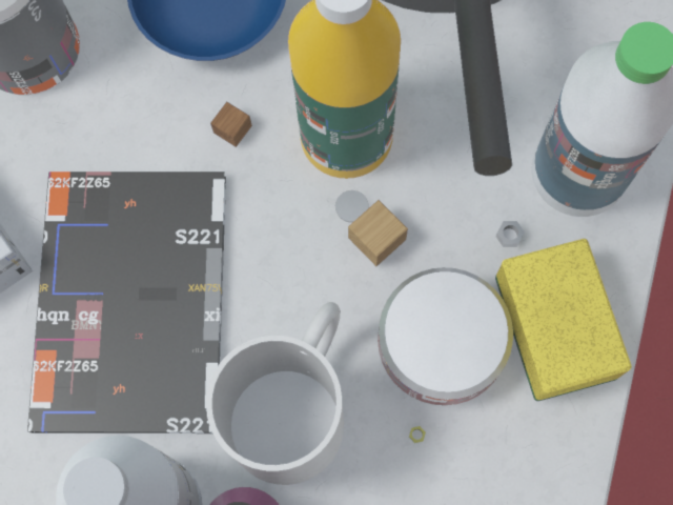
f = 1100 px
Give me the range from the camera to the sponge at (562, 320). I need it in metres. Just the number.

0.687

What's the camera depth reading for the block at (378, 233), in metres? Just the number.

0.717

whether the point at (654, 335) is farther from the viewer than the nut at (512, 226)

yep

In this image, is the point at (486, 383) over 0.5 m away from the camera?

yep

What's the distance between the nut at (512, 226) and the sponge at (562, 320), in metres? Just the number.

0.083

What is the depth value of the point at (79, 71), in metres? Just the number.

0.783

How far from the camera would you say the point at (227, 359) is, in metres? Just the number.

0.618

